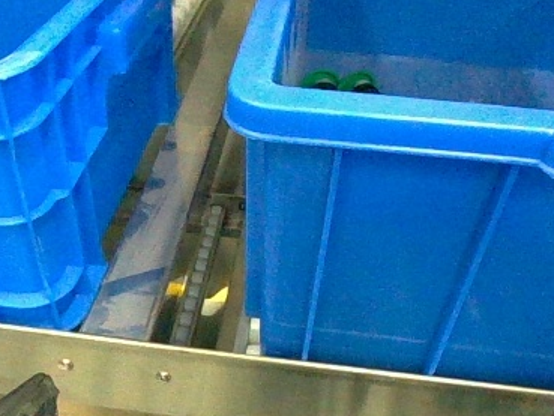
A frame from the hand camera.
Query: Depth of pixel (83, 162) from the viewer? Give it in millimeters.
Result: 332 mm
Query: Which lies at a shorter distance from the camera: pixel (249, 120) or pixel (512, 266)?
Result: pixel (249, 120)
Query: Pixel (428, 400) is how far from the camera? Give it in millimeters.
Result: 297 mm
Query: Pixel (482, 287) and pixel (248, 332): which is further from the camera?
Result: pixel (248, 332)
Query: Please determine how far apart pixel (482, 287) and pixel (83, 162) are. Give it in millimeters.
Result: 218 mm
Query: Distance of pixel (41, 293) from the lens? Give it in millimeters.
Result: 312 mm
